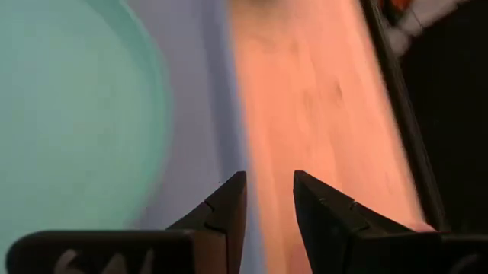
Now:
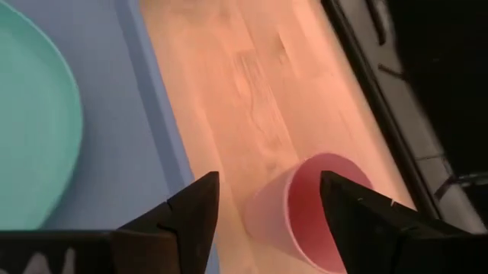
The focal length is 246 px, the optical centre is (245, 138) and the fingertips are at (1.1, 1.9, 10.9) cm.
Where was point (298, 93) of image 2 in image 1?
[350, 142]
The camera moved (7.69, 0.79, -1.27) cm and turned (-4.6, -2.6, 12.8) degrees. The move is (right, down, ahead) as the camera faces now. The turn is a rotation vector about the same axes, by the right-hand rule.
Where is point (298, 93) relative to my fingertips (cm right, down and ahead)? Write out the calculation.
In image 1: (350, 142)
Lens distortion: small
With the camera's turn undone = (350, 142) rotated by (4.6, 2.6, -12.8) degrees = (360, 97)
Parallax in x = 360 - 298 = 62 px
Pixels from centre = 360 - 245 = 115 px
Depth = (focal length * move right - pixels from centre * move ahead) / parallax = (246 * 7.69 - 115 * (-1.27)) / 62 = (1891.74 - (-146.05)) / 62 = 2037.79 / 62 = 32.9 cm
Right of the camera = (x - centre x) * depth / focal length = (298 - 245) * 32.9 / 246 = 7.1 cm
Down from the camera = (y - centre y) * depth / focal length = (93 - 138) * 32.9 / 246 = -6.0 cm
From the fingertips = (right, down, depth) - fingertips = (7.1, -6.0, 32.9) - (1.1, 1.9, 10.9) = (6.0, -7.9, 22.0) cm
Between the fingers? no
